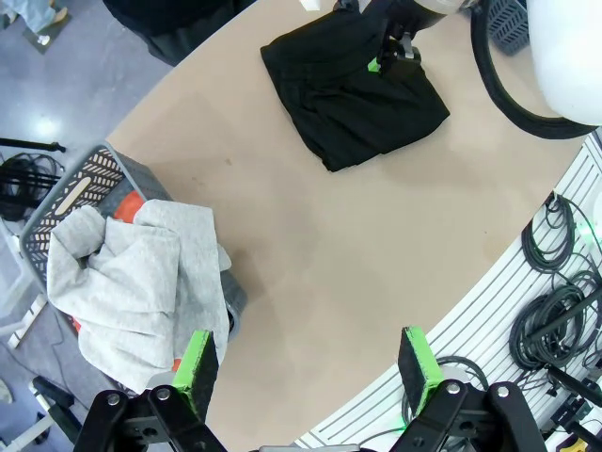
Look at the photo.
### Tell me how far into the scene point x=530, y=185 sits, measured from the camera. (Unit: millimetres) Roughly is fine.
approx. 490 mm

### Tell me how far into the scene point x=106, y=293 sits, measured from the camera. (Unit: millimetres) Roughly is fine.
approx. 324 mm

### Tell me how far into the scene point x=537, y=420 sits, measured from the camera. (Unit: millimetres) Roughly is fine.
approx. 638 mm

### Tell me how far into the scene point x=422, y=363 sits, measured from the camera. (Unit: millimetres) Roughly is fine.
approx. 104 mm

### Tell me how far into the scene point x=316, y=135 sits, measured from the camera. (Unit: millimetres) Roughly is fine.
approx. 463 mm

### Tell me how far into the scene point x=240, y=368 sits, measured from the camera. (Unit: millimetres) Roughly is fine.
approx. 507 mm

